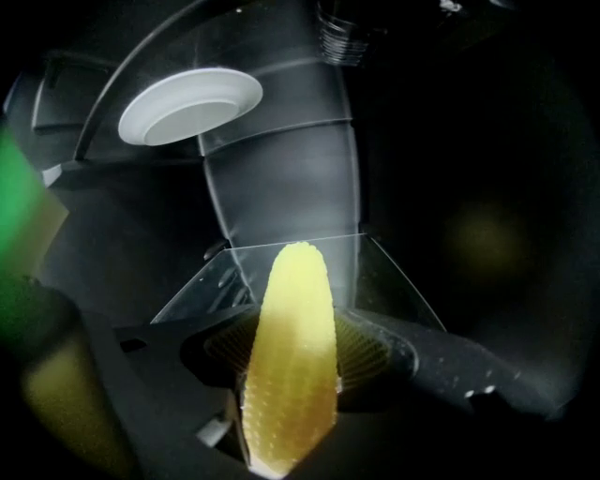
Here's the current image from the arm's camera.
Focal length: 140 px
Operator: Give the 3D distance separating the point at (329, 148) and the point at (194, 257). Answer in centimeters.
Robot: around 30.1 cm
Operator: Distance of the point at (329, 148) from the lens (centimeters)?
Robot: around 21.6 cm
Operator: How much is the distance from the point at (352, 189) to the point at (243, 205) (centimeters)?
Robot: around 21.4 cm
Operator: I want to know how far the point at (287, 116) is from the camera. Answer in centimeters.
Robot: around 19.7 cm
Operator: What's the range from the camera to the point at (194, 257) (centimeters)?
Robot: around 21.5 cm
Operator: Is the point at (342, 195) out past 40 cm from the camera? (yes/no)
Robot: no
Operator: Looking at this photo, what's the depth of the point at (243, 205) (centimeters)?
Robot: around 27.1 cm
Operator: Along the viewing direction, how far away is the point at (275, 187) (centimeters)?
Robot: around 25.3 cm
